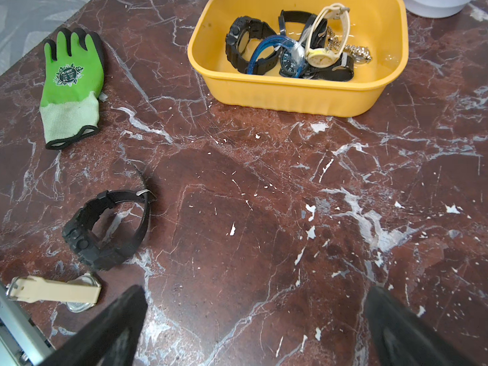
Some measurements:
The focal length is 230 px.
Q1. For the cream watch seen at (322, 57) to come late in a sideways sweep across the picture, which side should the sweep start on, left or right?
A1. left

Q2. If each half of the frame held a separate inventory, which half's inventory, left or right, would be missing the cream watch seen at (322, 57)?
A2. left

